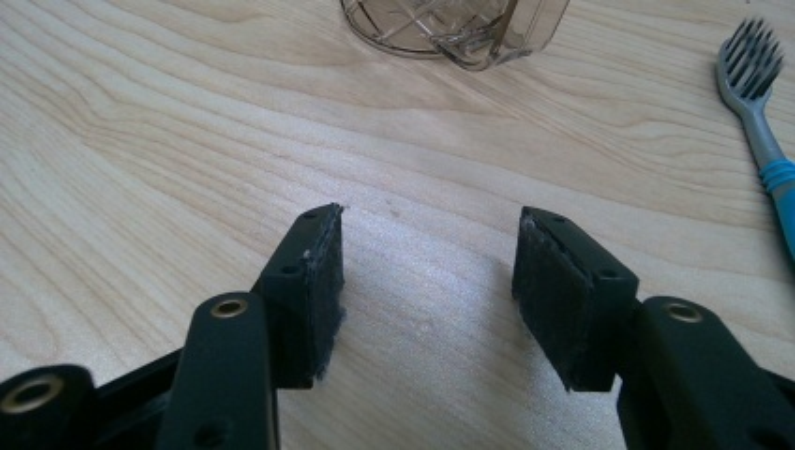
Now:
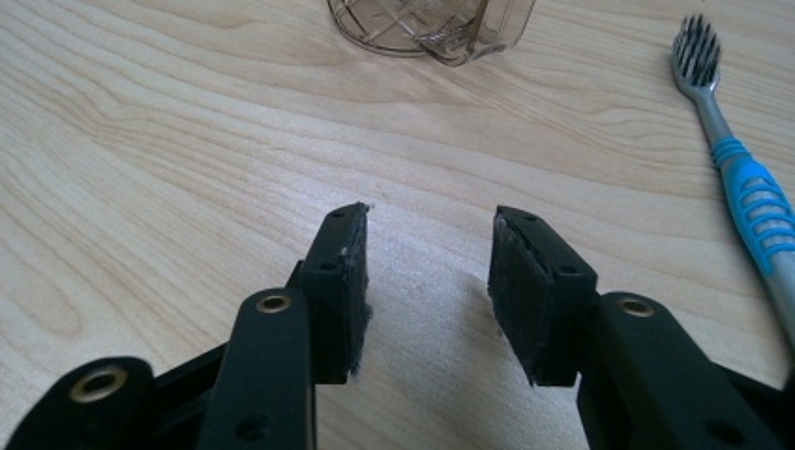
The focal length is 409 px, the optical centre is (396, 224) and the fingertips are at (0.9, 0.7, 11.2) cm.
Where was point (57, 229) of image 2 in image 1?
[39, 240]
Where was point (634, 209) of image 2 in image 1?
[670, 236]
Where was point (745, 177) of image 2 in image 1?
out of view
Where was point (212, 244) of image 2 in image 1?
[205, 263]
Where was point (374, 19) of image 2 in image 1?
[388, 16]
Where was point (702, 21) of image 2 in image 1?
[762, 26]
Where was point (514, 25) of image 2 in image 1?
[544, 27]
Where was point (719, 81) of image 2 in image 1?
[770, 95]
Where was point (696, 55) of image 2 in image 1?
[754, 64]
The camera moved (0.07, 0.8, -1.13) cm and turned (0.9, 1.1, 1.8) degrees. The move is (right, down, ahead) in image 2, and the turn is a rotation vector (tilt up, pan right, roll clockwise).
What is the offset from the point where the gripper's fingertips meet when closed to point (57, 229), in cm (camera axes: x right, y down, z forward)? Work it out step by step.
Match in image 1: (39, 240)
Lens distortion: small
Corrected for the turn = (39, 240) rotated by (-0.9, -1.1, -1.8) degrees = (25, 258)
Parallax in x = 25 − 57 = -32 px
Pixels from centre = 25 − 396 = -371 px
Depth = (focal length × move right − pixels from centre × move ahead) / parallax = (409 × 0.07 − (-371) × (-1.13)) / (-32) = (28.63 − 419.23) / (-32) = -390.6 / (-32) = 12.2 cm
Right of the camera = (x − centre x) × depth / focal length = (57 − 396) × 12.2 / 409 = -10.1 cm
Down from the camera = (y − centre y) × depth / focal length = (229 − 224) × 12.2 / 409 = 0.1 cm
From the fingertips = (right, down, depth) − fingertips = (-10.1, 0.1, 12.2) − (0.9, 0.7, 11.2) = (-11.0, -0.6, 1.0) cm
Would closing now pinch that exact spot? no
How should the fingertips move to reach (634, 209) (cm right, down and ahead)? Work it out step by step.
Match in image 1: (670, 236)
Lens distortion: small
Corrected for the turn = (670, 236) rotated by (-0.9, -1.1, -1.8) degrees = (659, 234)
Parallax in x = 659 − 634 = 25 px
Pixels from centre = 659 − 396 = 263 px
Depth = (focal length × move right − pixels from centre × move ahead) / parallax = (409 × 0.07 − 263 × (-1.13)) / 25 = (28.63 − (-297.19)) / 25 = 325.82 / 25 = 13.0 cm
Right of the camera = (x − centre x) × depth / focal length = (634 − 396) × 13.0 / 409 = 7.6 cm
Down from the camera = (y − centre y) × depth / focal length = (209 − 224) × 13.0 / 409 = -0.5 cm
From the fingertips = (right, down, depth) − fingertips = (7.6, -0.5, 13.0) − (0.9, 0.7, 11.2) = (6.7, -1.2, 1.8) cm
Would closing now pinch that exact spot? no
